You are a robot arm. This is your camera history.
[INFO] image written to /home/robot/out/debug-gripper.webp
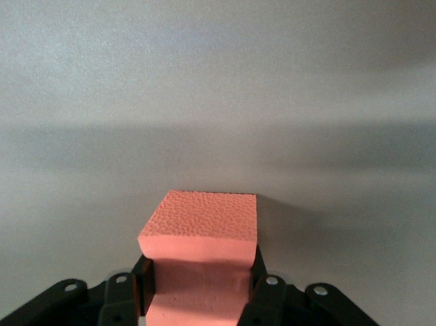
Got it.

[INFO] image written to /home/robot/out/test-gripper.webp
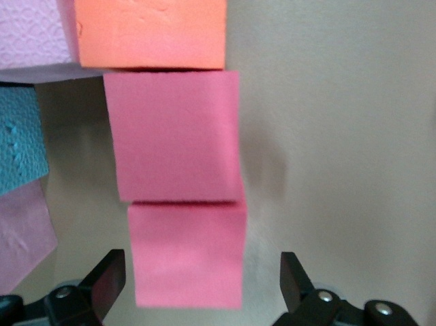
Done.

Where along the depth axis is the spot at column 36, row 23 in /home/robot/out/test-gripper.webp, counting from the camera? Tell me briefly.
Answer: Approximately 4.1 inches.
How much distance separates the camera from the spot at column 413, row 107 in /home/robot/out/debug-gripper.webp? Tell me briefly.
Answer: Around 6.2 inches.
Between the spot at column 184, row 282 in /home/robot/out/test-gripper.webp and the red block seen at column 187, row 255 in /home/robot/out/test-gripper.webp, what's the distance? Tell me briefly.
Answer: roughly 0.7 inches
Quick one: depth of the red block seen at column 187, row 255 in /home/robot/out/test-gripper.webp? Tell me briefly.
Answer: Its depth is about 5.3 inches.
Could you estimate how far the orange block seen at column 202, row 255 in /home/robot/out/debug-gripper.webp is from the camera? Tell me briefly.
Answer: The depth is 5.1 inches.
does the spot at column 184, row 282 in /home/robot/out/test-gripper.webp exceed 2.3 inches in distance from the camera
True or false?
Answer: true
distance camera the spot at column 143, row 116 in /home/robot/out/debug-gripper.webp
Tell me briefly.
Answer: Maybe 6.6 inches.
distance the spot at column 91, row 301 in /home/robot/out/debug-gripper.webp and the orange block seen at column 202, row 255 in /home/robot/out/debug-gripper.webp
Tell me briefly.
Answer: Around 2.0 inches, point to point.
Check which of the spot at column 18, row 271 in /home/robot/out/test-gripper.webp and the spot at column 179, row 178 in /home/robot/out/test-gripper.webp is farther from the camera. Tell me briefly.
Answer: The spot at column 18, row 271 in /home/robot/out/test-gripper.webp, by depth.
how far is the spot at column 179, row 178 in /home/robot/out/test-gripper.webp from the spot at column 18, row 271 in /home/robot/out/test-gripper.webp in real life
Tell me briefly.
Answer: Straight line: 5.2 inches.
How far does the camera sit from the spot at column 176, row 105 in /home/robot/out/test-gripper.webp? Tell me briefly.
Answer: It's 4.4 inches away.
